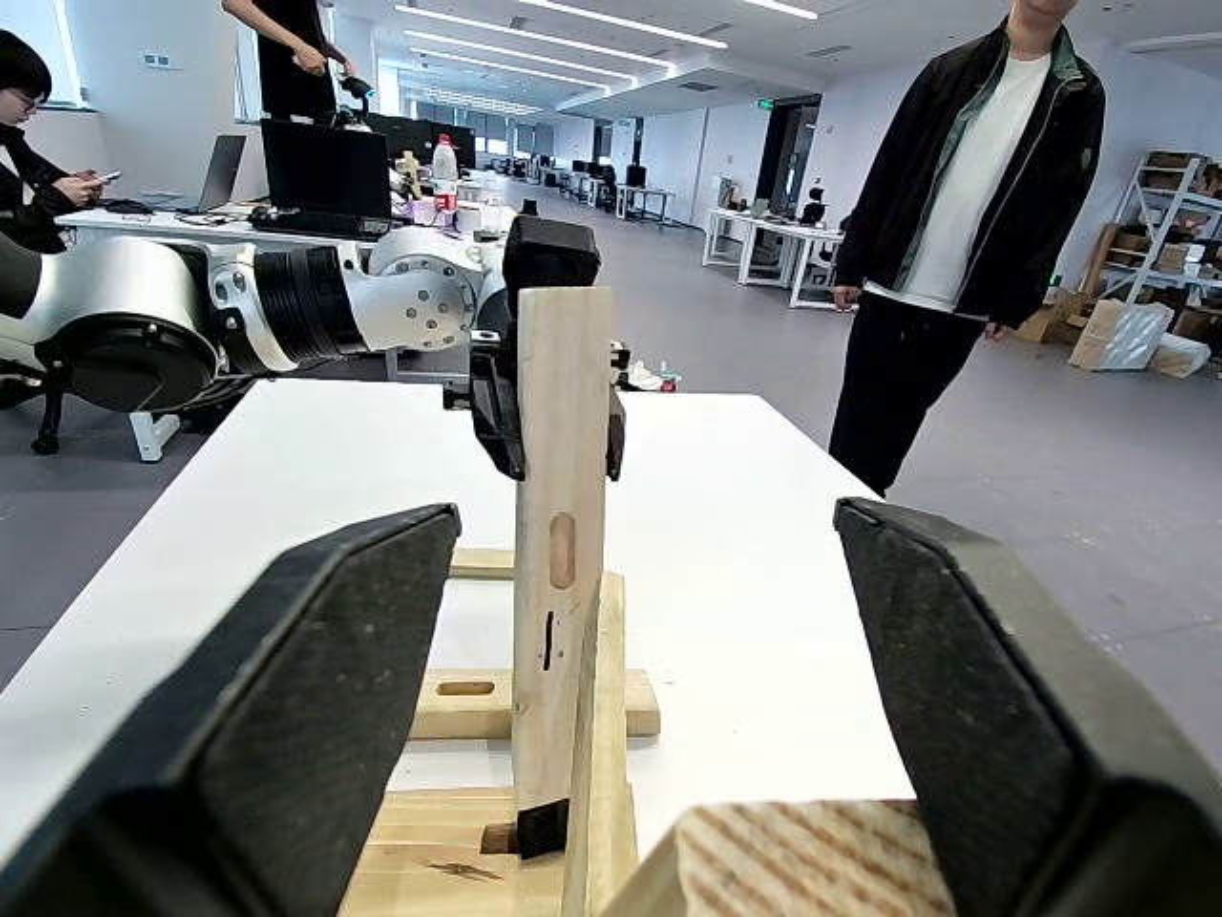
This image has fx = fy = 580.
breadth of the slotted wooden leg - 0.04m.
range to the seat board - 0.25m.
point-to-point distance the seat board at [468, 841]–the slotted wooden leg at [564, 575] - 0.12m.
